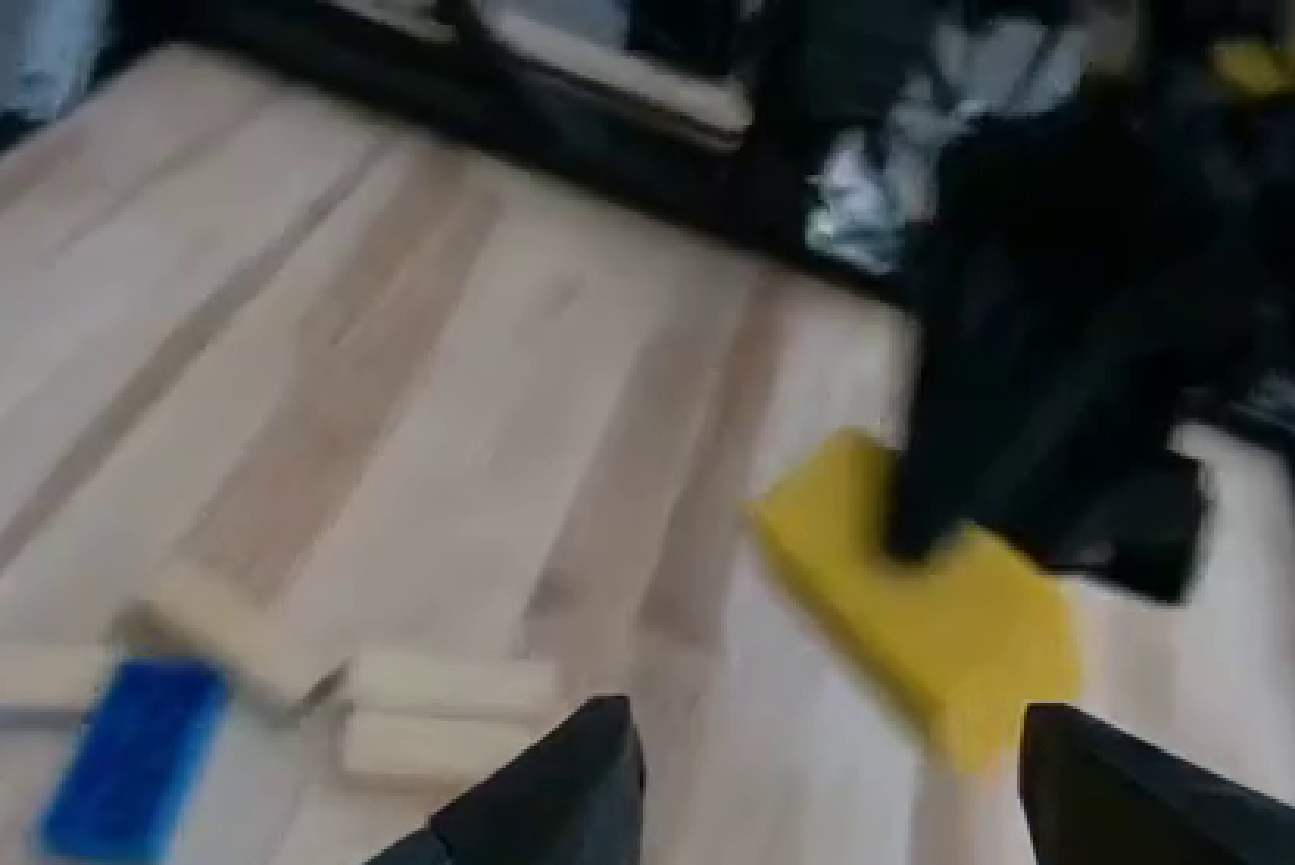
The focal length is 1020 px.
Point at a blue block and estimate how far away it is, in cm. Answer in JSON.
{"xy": [129, 779], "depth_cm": 31.2}
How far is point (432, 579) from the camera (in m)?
0.41
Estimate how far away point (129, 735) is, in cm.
32.1
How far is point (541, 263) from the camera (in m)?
0.56
